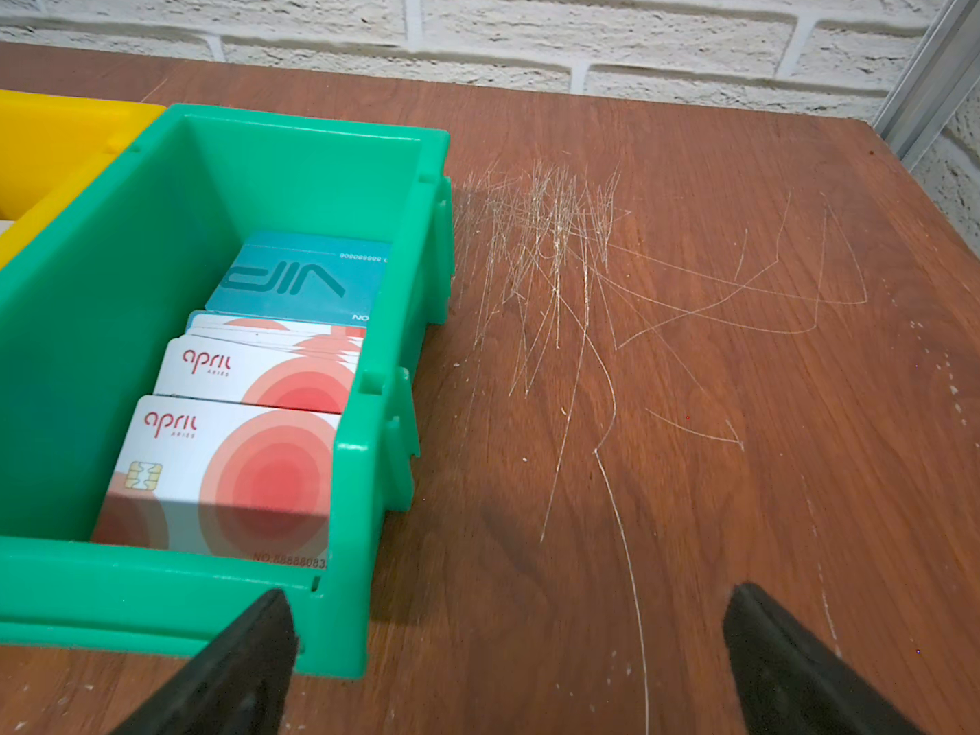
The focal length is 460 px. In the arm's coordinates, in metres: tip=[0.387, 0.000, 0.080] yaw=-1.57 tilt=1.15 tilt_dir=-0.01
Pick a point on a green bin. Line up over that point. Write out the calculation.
Green bin: at (127, 602)
Where the gripper would land: (513, 668)
Offset right in the picture ≈ -0.097 m
Offset up in the picture ≈ 0.005 m
Picture right, in the arm's axes = (cos(yaw), sin(yaw)) = (cos(-1.57), sin(-1.57)) = (0.001, -1.000)
Picture up, in the arm's axes = (-sin(yaw), cos(yaw)) = (1.000, 0.001)
Move = offset right · picture right + offset up · picture up = -0.097 · (0.001, -1.000) + 0.005 · (1.000, 0.001) = (0.005, 0.097) m
Goal = tip + move = (0.387, 0.000) + (0.005, 0.097) = (0.392, 0.097) m
Distance to move = √(0.005² + 0.097²) = 0.097 m
Lined up already (within 0.02 m)? 0.097 ≥ 0.02, so no
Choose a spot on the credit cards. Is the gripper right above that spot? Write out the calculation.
Credit cards: at (234, 473)
Where the gripper would land: (513, 668)
Offset right in the picture ≈ -0.096 m
Offset up in the picture ≈ 0.047 m
Picture right, in the arm's axes = (cos(yaw), sin(yaw)) = (cos(-1.57), sin(-1.57)) = (0.001, -1.000)
Picture up, in the arm's axes = (-sin(yaw), cos(yaw)) = (1.000, 0.001)
Move = offset right · picture right + offset up · picture up = -0.096 · (0.001, -1.000) + 0.047 · (1.000, 0.001) = (0.047, 0.096) m
Goal = tip + move = (0.387, 0.000) + (0.047, 0.096) = (0.434, 0.096) m
Distance to move = √(0.047² + 0.096²) = 0.107 m
Lined up (within 0.02 m)? 0.107 ≥ 0.02, so no
